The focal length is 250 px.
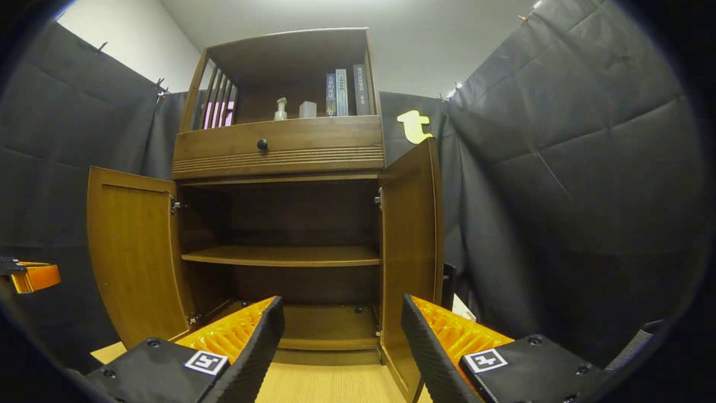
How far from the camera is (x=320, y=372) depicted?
19.24 inches

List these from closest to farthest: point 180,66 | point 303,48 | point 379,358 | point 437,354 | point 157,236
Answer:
point 437,354, point 157,236, point 379,358, point 303,48, point 180,66

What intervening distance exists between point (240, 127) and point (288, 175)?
196mm

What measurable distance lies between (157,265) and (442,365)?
619 mm

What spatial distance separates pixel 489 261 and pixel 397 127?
0.993 m

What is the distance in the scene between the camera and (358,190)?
0.806m

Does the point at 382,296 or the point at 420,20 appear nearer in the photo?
the point at 382,296

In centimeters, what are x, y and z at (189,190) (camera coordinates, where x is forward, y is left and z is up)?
(55.6, 46.4, 3.4)

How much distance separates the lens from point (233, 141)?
523 millimetres

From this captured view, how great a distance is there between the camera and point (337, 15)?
136.7 cm

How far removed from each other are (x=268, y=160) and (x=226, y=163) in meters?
0.110

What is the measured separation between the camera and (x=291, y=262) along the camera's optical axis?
1.711 ft

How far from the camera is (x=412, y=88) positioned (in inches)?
60.24

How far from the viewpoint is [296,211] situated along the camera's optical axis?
839 mm

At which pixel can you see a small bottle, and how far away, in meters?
(281, 111), 0.782 meters

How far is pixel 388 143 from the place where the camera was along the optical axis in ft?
4.504

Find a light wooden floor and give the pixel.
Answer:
[325, 396]

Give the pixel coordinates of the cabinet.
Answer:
(280, 146)

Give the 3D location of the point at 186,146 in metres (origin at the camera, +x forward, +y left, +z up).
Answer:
(0.507, 0.444, 0.161)

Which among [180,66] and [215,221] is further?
[180,66]
